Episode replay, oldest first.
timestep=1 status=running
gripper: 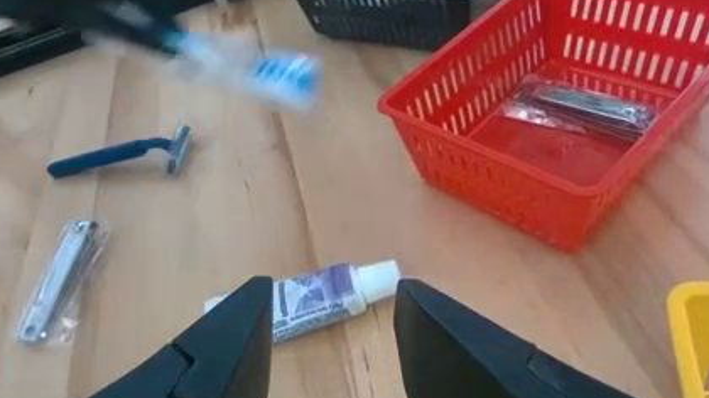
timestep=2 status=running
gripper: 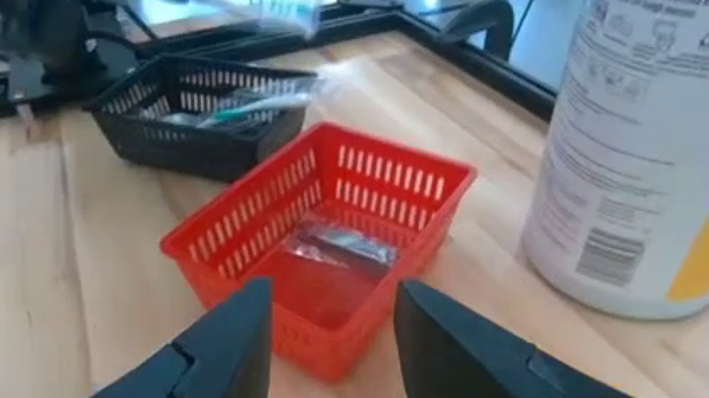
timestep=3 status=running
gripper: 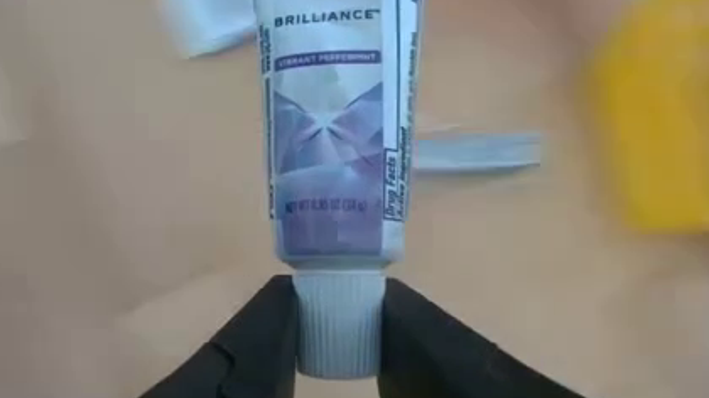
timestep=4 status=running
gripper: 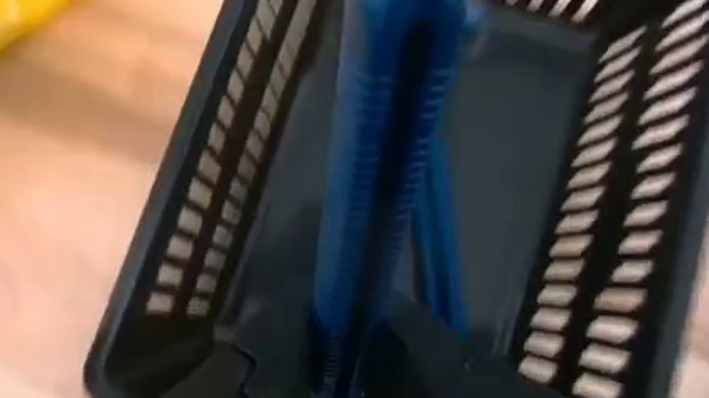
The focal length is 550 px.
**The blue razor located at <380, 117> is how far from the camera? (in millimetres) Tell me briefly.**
About 59 millimeters from the camera.

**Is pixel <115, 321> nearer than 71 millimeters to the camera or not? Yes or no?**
no

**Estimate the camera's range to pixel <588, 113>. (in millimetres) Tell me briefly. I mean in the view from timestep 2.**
270 millimeters.

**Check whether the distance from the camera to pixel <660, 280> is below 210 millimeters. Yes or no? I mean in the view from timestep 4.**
yes

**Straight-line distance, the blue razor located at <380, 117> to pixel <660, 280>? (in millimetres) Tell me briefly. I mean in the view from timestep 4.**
Around 93 millimeters, point to point.

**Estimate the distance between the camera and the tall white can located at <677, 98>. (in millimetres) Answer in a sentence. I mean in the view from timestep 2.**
The camera is 237 millimeters from the tall white can located at <677, 98>.

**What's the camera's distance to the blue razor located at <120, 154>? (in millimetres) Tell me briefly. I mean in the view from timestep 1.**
367 millimeters.

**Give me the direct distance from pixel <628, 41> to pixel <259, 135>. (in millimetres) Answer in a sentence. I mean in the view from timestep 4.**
That's roughly 107 millimeters.

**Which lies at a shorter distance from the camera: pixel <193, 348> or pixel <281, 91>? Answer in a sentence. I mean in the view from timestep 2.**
Pixel <193, 348> is closest.

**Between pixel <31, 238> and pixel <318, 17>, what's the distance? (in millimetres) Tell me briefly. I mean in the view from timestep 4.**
Around 113 millimeters.

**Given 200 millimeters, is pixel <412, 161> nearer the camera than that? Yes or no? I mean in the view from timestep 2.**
no

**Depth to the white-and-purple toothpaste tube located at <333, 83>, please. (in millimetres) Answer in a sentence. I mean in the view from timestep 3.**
I'd estimate 88 millimeters.

